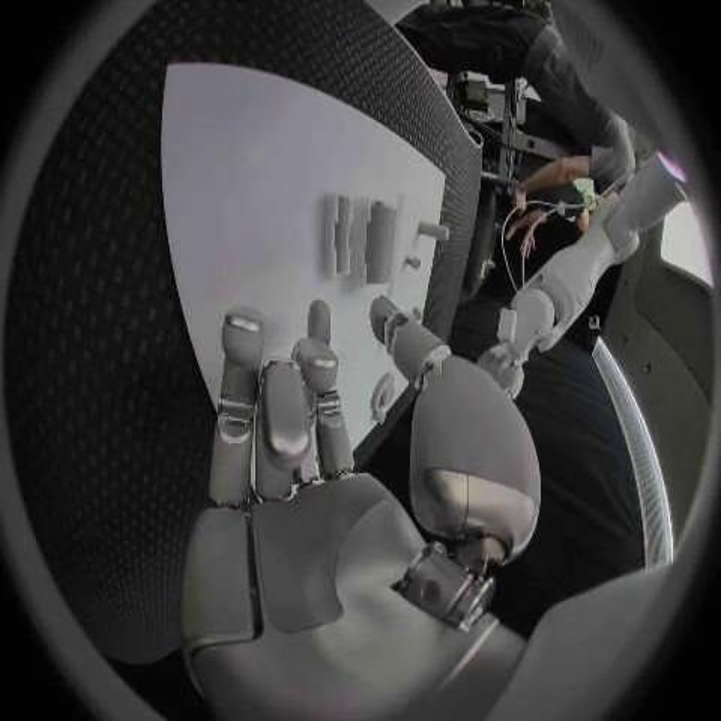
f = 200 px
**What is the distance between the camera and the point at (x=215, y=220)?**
roughly 8.6 cm

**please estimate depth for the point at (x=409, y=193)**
roughly 21.4 cm

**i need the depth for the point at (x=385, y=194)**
roughly 18.3 cm

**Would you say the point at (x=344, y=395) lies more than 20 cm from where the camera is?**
yes

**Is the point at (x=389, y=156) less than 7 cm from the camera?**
no

